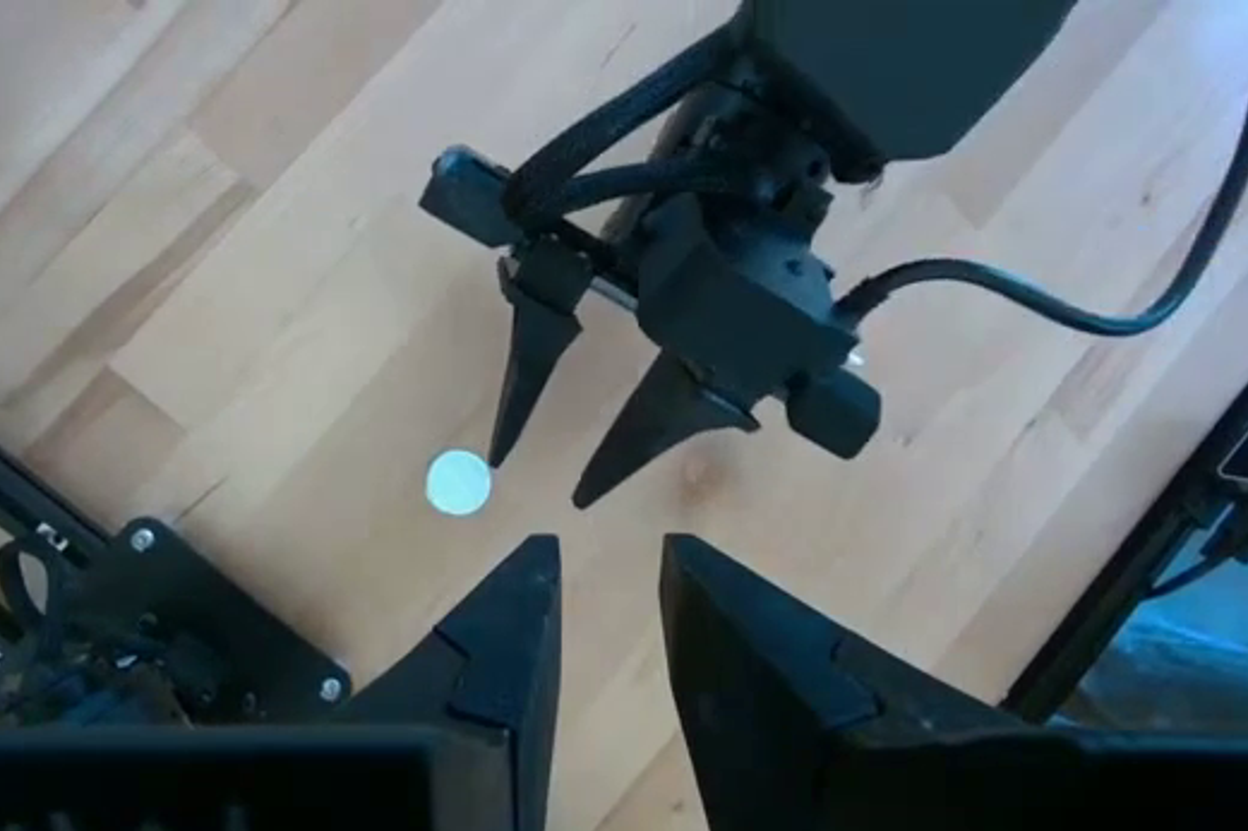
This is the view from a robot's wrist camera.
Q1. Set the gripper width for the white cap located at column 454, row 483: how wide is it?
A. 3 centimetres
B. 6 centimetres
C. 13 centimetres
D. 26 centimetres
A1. A.

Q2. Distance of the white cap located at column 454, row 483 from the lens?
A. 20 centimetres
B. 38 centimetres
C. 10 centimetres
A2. B.

